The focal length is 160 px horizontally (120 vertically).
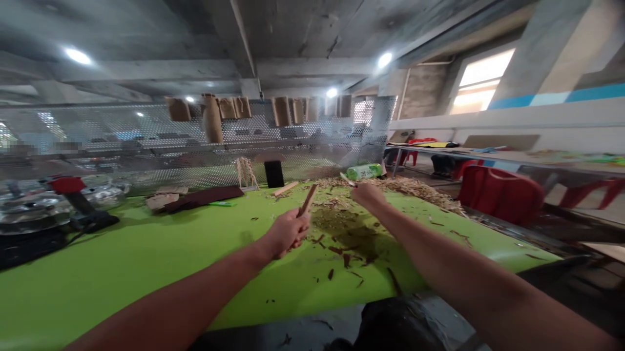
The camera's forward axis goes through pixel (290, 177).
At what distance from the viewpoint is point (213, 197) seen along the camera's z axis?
642 millimetres

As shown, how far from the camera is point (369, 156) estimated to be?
32.89 inches

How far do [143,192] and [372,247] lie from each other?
0.962 m

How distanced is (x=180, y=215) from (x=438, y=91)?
7403 mm

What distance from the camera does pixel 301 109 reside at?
666 mm

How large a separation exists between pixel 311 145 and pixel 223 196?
4.632m

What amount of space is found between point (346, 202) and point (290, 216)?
31.5cm

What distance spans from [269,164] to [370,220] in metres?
0.508

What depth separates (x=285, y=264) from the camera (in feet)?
1.036

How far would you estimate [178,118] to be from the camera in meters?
0.584

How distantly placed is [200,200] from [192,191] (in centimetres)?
23.4

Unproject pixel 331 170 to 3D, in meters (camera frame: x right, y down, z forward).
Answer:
(0.255, -0.059, 0.961)

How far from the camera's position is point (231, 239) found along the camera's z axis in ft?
1.365

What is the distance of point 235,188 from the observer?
710 millimetres

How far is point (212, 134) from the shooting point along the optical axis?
59.8cm

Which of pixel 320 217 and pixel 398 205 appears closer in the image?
pixel 320 217

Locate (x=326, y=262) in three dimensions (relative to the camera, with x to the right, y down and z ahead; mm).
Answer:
(73, 227, 315)

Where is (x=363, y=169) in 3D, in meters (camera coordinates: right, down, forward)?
(0.364, -0.059, 0.766)

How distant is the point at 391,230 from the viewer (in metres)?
0.337
